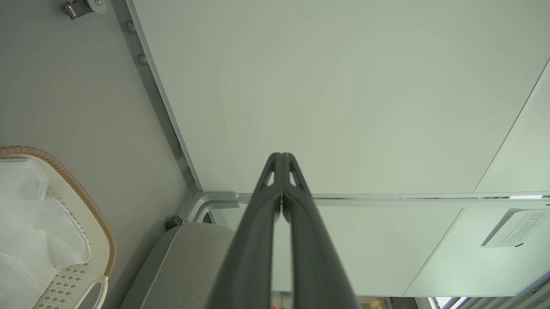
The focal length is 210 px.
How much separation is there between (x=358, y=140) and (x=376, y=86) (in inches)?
7.59

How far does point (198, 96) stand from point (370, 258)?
46.24 inches

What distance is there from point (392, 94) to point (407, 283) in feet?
4.145

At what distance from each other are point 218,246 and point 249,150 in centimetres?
33.5

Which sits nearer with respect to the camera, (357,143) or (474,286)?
(357,143)

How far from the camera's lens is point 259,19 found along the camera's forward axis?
0.532 m

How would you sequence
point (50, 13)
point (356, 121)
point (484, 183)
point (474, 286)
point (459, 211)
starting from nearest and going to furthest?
point (50, 13)
point (356, 121)
point (484, 183)
point (459, 211)
point (474, 286)

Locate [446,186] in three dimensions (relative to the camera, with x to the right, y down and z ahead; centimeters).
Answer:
(66.8, 15.4, 80.6)

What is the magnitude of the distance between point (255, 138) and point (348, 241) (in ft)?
2.431

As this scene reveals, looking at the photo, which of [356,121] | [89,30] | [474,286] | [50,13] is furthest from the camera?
[474,286]

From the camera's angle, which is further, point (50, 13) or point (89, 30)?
point (89, 30)

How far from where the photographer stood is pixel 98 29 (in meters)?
0.514

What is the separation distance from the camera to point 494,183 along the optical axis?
0.770 metres

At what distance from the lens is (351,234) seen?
3.349 feet

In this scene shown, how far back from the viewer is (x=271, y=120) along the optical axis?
703 millimetres

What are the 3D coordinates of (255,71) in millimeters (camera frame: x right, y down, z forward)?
(-58, -222, 610)

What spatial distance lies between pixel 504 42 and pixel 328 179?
2.100 feet

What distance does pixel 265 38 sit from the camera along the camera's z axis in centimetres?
55.7

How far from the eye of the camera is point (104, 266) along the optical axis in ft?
1.252

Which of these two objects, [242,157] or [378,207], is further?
[378,207]

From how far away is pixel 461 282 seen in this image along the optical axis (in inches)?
47.27

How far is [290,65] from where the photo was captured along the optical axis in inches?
23.36

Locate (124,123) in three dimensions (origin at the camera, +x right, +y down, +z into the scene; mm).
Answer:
(-443, -69, 602)
